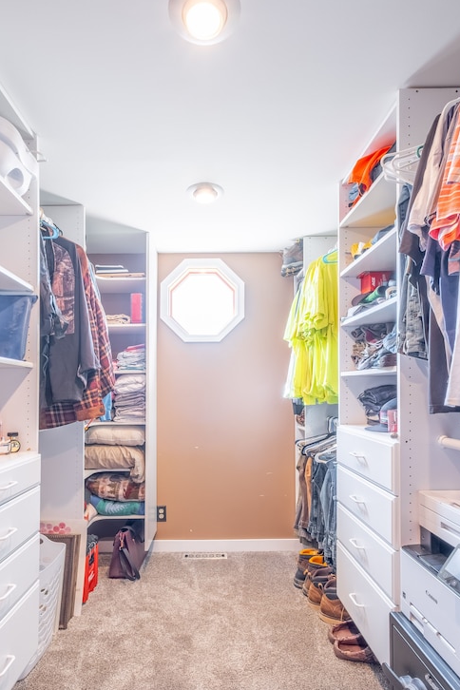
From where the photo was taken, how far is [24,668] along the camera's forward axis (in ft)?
4.10

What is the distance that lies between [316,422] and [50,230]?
6.09 feet

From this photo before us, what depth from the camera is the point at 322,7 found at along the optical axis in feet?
4.00

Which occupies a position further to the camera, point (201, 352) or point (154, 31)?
point (201, 352)

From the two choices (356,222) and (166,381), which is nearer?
(356,222)

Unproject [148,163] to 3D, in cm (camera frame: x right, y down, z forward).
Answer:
(-37, -80, 191)

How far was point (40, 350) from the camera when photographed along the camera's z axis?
5.63 feet

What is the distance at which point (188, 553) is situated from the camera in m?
2.66

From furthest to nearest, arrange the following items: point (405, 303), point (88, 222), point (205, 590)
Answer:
point (88, 222) → point (205, 590) → point (405, 303)

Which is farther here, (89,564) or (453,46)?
(89,564)

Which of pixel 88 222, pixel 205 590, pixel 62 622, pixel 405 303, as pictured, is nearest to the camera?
pixel 405 303

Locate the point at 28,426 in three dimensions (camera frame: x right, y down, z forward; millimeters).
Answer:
(-798, 327, 1538)

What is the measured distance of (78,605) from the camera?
5.96 ft

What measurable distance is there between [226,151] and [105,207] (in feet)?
2.78

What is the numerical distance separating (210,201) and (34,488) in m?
1.64

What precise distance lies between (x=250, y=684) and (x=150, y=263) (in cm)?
223

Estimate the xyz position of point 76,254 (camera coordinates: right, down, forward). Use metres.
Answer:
(-0.72, -0.41, 1.91)

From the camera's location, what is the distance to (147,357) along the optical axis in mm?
2506

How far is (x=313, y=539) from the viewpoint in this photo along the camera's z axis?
2346 mm

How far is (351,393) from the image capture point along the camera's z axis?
6.53ft

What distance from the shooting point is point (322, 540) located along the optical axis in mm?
2117

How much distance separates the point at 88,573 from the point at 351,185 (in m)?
2.39

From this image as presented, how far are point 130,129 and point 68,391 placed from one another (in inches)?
42.8
